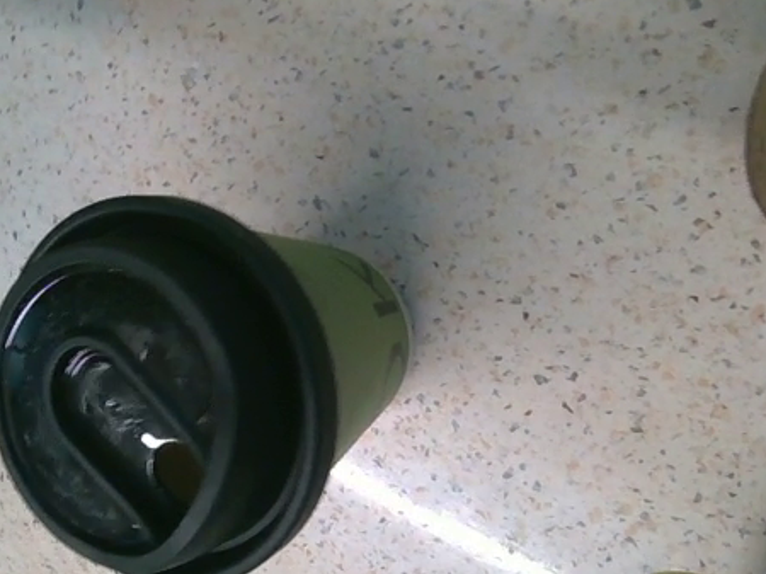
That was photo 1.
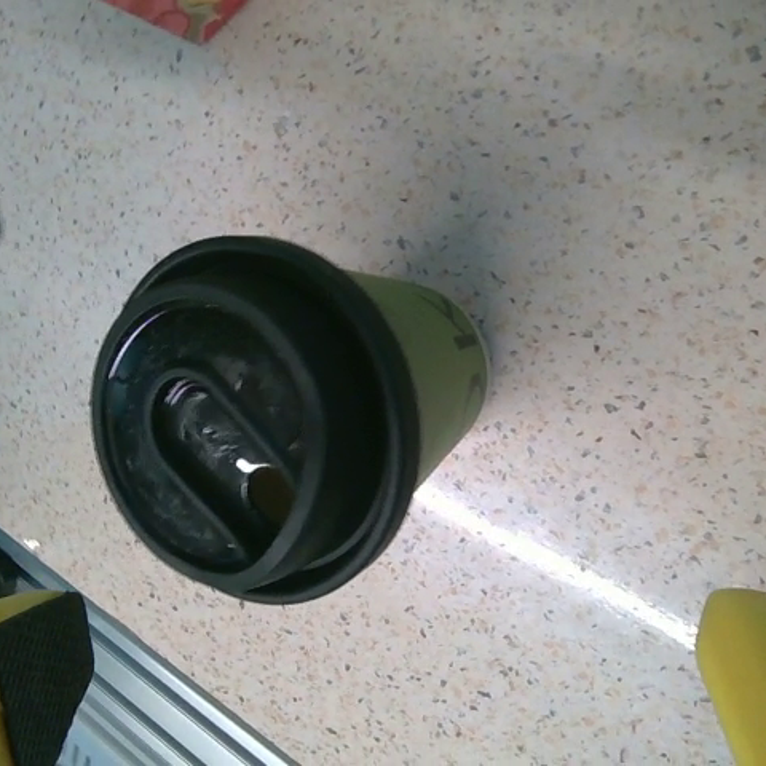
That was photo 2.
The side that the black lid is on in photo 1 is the left.
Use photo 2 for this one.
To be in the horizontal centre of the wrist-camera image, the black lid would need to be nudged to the right.
